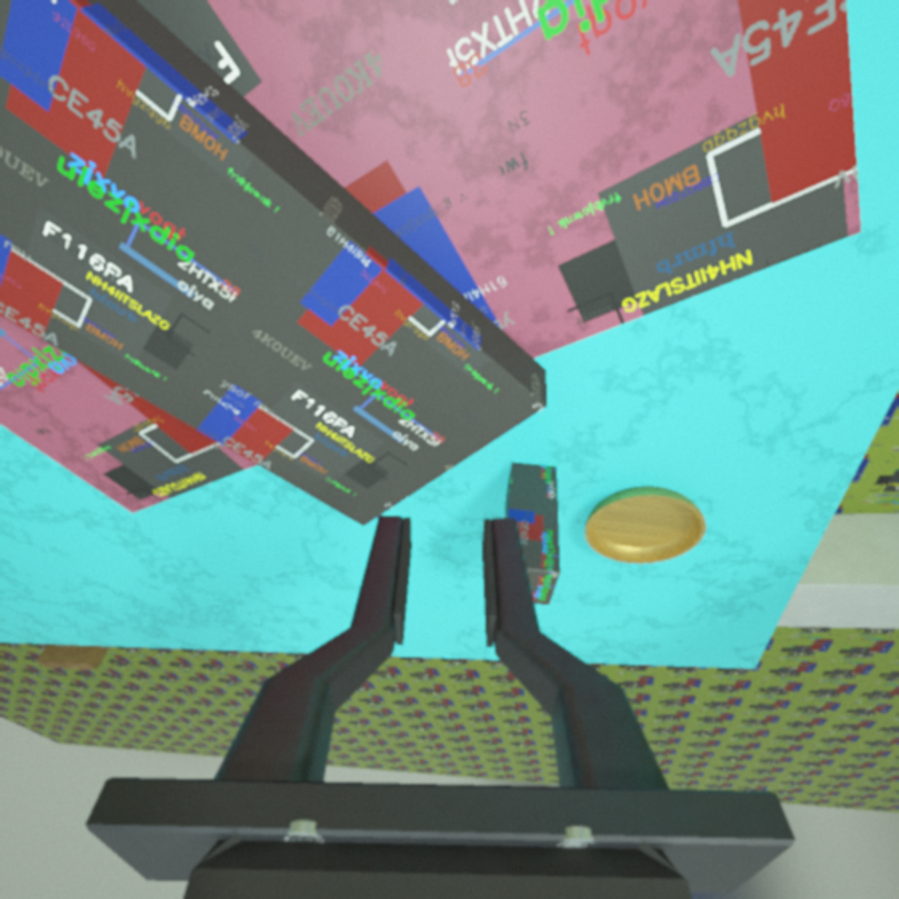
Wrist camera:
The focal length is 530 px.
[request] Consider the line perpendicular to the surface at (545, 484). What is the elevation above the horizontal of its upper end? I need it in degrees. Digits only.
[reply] 0
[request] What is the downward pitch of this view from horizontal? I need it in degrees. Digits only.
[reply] 44
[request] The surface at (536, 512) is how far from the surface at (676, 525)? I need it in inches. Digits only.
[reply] 4.2
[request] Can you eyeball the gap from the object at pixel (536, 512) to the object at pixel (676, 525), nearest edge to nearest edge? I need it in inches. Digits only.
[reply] 1.0
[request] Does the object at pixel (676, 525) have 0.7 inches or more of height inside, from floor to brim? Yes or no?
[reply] No.
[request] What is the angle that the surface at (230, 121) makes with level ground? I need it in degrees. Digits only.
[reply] 89
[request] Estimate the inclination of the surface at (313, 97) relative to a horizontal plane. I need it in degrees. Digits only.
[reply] 0
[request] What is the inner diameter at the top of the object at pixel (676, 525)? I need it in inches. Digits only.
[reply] 2.6
